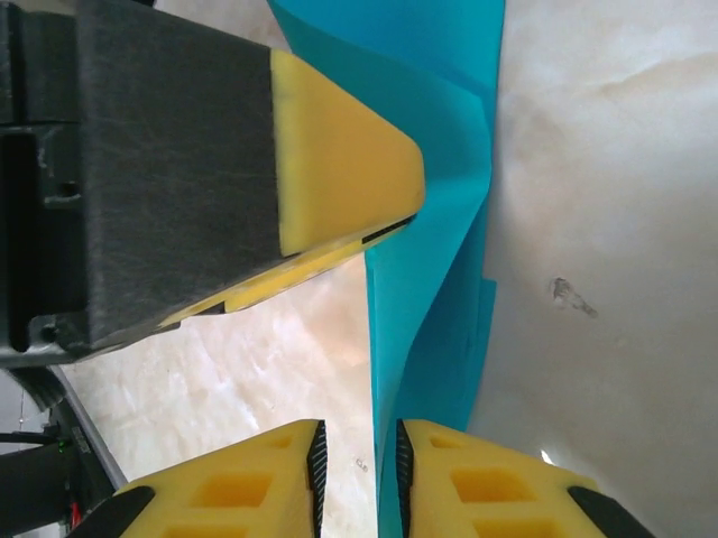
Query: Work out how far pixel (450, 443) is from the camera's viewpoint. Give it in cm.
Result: That's 7.7 centimetres.
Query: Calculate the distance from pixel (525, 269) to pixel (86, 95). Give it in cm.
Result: My estimate is 9.5 centimetres.
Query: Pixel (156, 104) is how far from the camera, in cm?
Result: Roughly 7.1 centimetres from the viewpoint.
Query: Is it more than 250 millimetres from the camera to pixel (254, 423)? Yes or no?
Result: no
